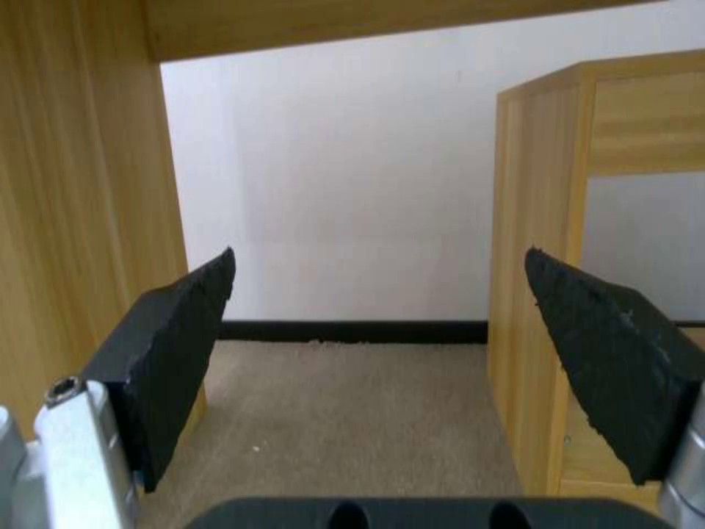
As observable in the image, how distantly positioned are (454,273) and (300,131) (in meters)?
0.486

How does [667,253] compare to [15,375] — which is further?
[667,253]

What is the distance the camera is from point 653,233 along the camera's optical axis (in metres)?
0.846

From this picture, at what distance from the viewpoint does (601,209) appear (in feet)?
2.791

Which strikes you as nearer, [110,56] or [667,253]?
[110,56]

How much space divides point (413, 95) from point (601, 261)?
55.6 centimetres

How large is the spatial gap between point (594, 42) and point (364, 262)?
2.134 feet

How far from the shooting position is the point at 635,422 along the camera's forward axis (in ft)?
0.260

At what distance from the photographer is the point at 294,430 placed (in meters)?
0.737

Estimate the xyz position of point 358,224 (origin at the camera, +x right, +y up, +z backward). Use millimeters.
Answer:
(14, 77, -944)

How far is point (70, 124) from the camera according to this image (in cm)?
48.1

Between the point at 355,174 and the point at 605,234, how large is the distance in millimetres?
623

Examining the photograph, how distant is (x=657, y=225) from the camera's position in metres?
0.841

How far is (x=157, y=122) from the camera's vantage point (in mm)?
656

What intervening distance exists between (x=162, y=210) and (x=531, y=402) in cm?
68.3

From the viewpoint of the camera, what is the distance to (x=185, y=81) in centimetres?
92.8

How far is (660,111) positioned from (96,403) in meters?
0.499

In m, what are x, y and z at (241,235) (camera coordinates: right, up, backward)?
(-0.313, 0.058, -0.995)

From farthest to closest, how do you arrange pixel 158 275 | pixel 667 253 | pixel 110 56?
pixel 667 253, pixel 158 275, pixel 110 56

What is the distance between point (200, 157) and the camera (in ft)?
3.164

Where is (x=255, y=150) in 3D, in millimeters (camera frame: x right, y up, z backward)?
(-258, 222, -940)

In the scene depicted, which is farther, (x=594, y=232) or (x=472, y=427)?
(x=594, y=232)

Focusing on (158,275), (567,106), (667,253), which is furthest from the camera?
(667,253)
